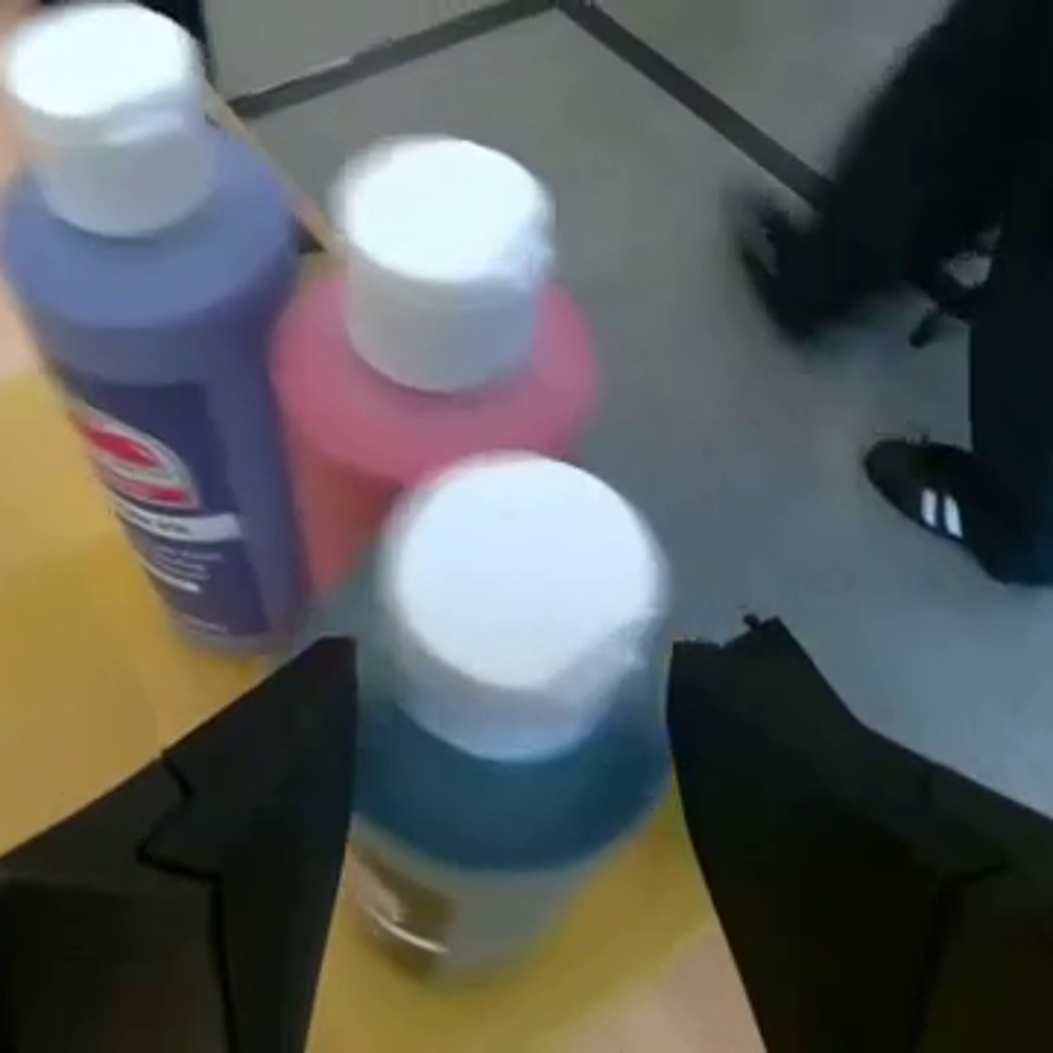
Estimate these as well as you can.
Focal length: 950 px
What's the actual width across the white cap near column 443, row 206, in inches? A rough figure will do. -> 1
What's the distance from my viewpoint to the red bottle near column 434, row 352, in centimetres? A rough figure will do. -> 13
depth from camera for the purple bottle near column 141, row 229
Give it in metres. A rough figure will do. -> 0.15
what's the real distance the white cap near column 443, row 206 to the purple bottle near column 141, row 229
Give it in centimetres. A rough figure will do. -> 5
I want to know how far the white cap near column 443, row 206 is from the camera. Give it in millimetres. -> 121
